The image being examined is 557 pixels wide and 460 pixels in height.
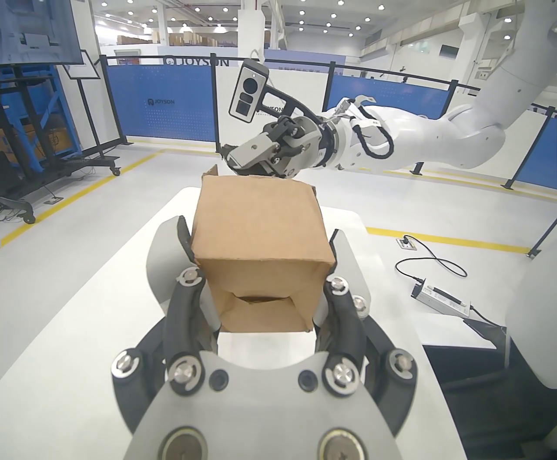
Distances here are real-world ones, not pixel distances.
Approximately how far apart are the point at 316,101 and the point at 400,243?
6.620ft

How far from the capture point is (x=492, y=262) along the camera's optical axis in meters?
1.46

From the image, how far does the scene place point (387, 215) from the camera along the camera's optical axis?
193.0cm

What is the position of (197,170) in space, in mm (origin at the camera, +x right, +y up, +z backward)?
(-815, 748, -2456)

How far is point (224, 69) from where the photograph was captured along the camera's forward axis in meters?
2.47

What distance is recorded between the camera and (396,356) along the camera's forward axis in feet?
0.23

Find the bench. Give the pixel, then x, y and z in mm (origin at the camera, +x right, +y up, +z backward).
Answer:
(86, 327), at (-273, -142, -299)

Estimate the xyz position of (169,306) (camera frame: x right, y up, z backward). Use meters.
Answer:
(-0.036, -0.027, -0.076)

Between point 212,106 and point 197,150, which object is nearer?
point 212,106

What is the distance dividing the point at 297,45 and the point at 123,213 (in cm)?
606.2

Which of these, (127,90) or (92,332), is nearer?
(92,332)

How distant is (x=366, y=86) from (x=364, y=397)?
319.3cm

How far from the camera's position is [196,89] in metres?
2.64

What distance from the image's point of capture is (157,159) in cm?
269.3

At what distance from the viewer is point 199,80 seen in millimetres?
2577

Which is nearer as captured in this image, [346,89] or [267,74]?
[267,74]

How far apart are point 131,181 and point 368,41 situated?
629.6 centimetres

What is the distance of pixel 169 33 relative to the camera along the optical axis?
11.886 feet
